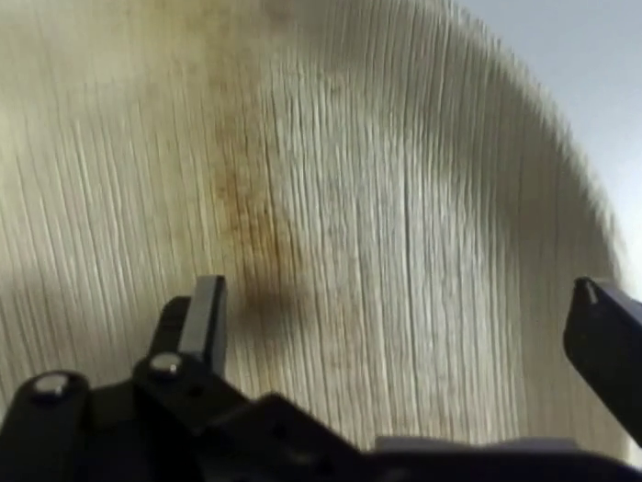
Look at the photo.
which is nearer, the spot at pixel (635, 386) or the spot at pixel (434, 263)
Tell me briefly. Going with the spot at pixel (635, 386).
At what distance from the camera does the spot at pixel (540, 281) appear? Tell me briefly. 7.5 in.
What is the depth value of the spot at pixel (354, 311)? Tell me briefly. Close to 7.4 in.
If I'm looking through this camera, how far away is the spot at pixel (304, 184)? Tell me briefly. Looks like 7.1 in.
What's the range from the camera to the plate at (105, 177)? Tell me briefly. 6.6 in from the camera.
